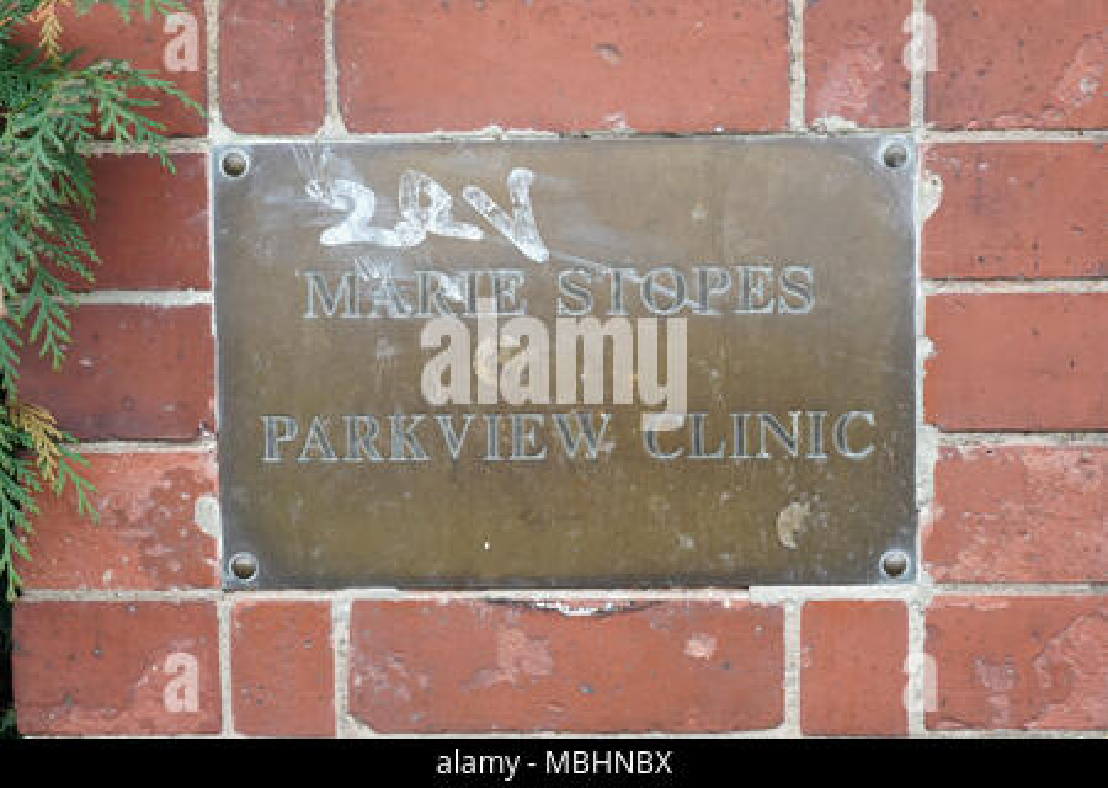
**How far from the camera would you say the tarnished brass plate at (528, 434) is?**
I'd say 81.9 centimeters.

